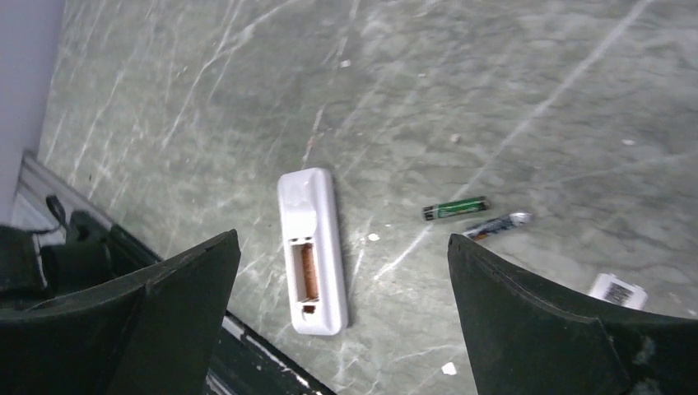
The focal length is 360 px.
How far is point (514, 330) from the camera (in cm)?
8.7
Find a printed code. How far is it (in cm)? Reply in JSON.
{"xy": [621, 295], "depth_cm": 19.9}
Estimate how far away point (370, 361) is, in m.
0.276
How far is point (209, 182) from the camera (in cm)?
36.8
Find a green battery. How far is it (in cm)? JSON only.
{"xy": [473, 205], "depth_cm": 23.3}
